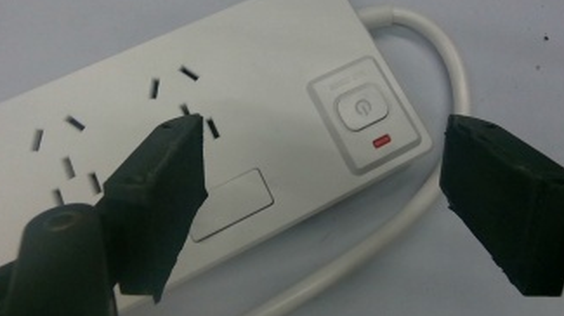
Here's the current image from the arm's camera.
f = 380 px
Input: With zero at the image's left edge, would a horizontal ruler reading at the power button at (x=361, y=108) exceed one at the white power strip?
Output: yes
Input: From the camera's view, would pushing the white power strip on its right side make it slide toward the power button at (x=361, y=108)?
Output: no
